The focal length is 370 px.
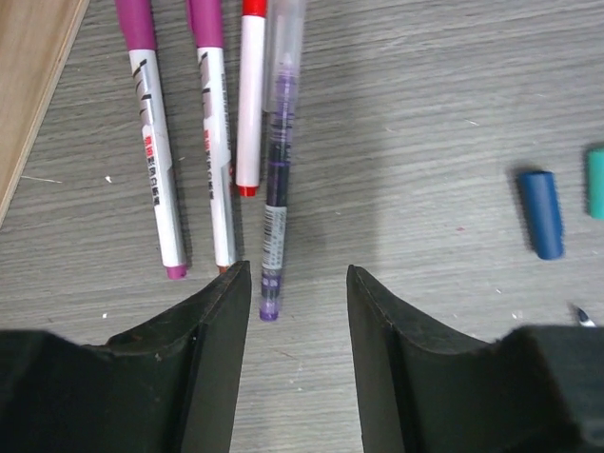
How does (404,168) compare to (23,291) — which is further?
(23,291)

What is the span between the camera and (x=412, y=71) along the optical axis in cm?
15.4

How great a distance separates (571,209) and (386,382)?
0.474 feet

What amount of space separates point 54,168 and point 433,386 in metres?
0.185

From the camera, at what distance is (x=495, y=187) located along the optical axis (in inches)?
6.53

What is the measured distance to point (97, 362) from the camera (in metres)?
0.043

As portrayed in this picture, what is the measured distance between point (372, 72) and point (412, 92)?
1.9cm

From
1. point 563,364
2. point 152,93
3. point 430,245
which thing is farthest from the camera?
point 430,245

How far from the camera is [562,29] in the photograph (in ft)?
0.481

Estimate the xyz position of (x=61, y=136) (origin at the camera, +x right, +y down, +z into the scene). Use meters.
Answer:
(-0.108, -0.041, 0.167)

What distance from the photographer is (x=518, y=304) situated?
0.182 meters

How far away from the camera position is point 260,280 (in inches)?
7.23

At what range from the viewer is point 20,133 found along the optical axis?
157 mm

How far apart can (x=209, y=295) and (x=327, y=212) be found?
0.082 meters

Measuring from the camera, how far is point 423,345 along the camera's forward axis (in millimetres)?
67

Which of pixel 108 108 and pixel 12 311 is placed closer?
pixel 108 108

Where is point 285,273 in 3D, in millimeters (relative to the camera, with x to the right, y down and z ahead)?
(-8, 23, 183)

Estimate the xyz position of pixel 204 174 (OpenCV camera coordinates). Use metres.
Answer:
(-0.044, -0.024, 0.170)

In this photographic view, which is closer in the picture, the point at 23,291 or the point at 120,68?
the point at 120,68

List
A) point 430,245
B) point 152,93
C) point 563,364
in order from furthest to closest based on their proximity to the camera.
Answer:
point 430,245 > point 152,93 > point 563,364

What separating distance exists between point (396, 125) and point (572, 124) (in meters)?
0.075

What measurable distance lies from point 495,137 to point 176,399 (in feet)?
0.520

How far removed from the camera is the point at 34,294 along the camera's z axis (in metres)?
0.191
